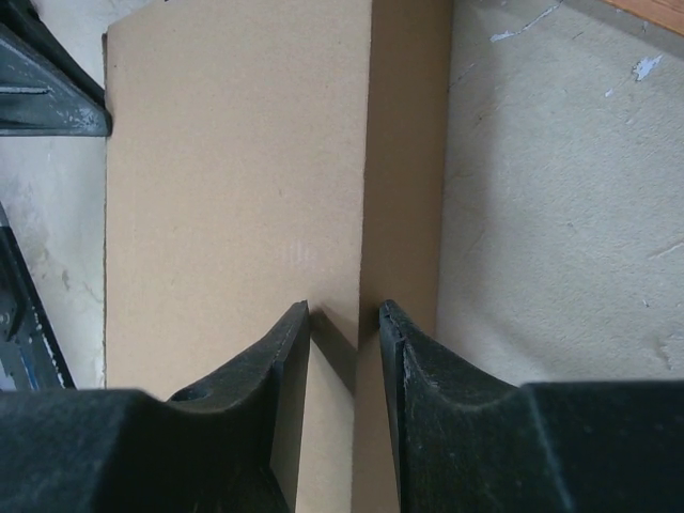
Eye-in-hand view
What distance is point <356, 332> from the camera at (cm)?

approx. 13.9 centimeters

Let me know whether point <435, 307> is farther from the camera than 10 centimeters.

yes

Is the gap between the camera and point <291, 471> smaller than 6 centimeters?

no

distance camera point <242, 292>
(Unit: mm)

approx. 172 millimeters

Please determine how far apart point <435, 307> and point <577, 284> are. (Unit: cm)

approx. 5.9 centimeters

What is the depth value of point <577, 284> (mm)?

approx. 156 millimeters

